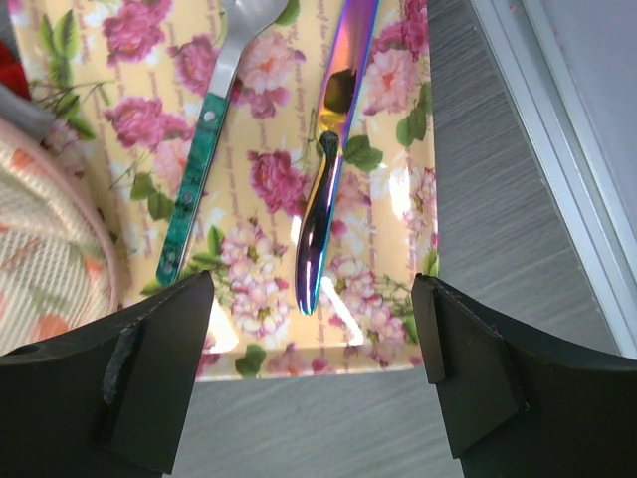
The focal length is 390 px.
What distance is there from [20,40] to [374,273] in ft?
0.764

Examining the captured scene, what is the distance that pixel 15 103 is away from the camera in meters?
0.193

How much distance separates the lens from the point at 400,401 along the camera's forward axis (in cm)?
25.3

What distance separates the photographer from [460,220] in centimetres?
22.6

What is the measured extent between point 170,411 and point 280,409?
165mm

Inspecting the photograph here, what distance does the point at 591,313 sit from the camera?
232 millimetres

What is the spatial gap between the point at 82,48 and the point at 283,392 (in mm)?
240

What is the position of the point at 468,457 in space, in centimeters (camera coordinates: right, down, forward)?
(3.8, 5.6, 9.9)

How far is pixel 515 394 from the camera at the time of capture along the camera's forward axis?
2.97 inches

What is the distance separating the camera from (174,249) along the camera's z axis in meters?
0.229

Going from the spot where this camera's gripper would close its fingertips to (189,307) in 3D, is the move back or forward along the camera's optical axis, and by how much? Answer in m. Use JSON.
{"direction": "back", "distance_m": 0.024}

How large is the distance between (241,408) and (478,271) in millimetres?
179

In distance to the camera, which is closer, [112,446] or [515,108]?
[112,446]

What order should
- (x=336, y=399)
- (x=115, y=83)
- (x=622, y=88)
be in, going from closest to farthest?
(x=622, y=88) → (x=115, y=83) → (x=336, y=399)

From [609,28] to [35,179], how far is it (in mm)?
290

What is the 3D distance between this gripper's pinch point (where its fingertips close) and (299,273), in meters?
0.081

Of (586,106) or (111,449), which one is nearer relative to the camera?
(111,449)

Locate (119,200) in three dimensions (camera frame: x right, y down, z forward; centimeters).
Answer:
(-12.1, -2.3, 23.5)

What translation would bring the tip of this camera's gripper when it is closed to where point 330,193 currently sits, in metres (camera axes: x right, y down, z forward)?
(0.009, -0.043, 0.068)

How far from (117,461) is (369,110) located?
0.189 metres

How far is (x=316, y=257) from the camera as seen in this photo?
22.5 centimetres

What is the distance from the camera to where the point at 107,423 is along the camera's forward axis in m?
0.079

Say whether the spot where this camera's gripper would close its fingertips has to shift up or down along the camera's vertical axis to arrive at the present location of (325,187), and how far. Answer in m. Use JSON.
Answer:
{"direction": "up", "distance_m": 0.046}

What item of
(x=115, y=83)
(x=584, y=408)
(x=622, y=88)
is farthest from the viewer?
(x=115, y=83)

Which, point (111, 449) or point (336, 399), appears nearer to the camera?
point (111, 449)

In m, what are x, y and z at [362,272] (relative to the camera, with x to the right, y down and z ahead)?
(0.025, 0.020, 0.232)

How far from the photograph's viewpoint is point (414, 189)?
21.9 cm
